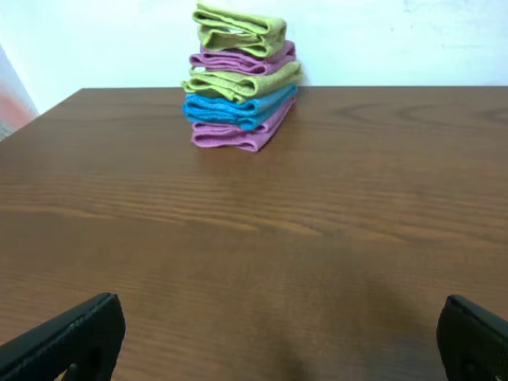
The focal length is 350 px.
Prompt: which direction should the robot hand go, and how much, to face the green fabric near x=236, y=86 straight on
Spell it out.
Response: Five centimetres to the left and zero centimetres up.

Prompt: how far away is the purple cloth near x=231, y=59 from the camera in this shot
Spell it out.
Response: Forty-four centimetres.

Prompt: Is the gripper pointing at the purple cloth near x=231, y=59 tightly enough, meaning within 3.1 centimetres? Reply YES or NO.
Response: NO.

